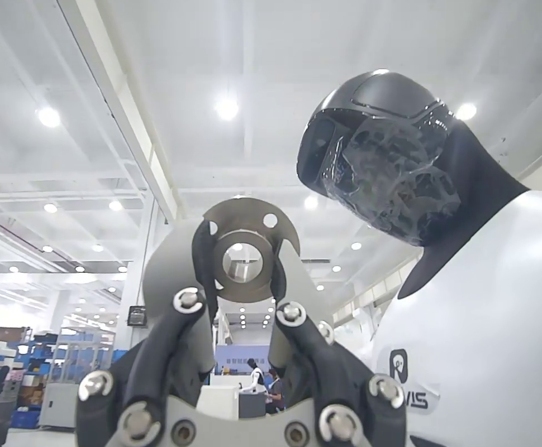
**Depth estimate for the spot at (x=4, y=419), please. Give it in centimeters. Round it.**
281

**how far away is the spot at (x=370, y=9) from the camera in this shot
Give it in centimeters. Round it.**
570

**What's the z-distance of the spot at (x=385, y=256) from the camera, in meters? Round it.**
11.14

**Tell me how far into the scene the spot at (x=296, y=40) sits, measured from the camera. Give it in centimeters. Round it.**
606

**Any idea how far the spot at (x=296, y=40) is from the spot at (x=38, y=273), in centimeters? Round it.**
1097

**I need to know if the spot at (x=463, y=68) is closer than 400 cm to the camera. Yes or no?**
No

